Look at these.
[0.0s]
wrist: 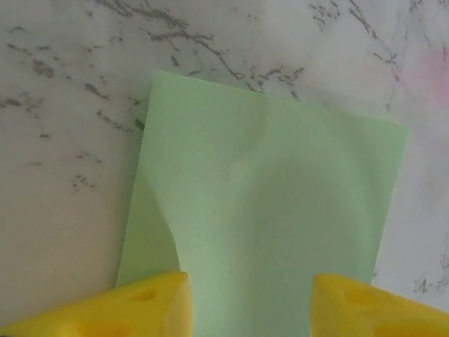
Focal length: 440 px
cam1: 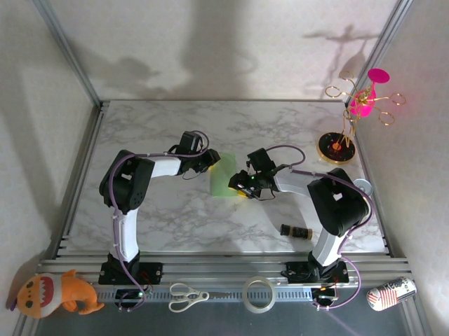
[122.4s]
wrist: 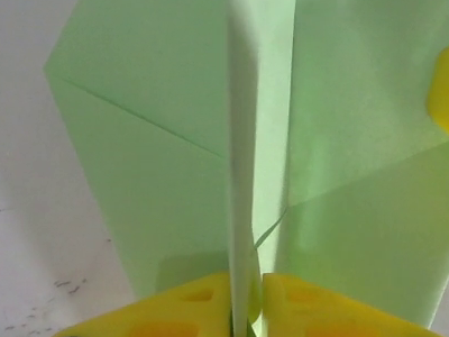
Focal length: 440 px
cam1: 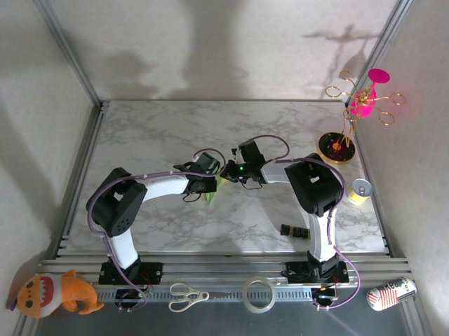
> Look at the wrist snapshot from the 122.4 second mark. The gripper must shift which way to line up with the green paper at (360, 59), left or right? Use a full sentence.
The side of the gripper that the green paper at (360, 59) is on is the right.
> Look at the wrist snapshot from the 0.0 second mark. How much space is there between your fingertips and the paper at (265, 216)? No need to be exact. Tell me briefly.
Distance from the fingertips to the paper at (265, 216): 2 centimetres.
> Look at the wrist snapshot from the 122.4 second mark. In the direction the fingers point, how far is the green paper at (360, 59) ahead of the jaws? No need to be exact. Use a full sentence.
For the fingertips to be even with the green paper at (360, 59), the arm must advance 3 centimetres.
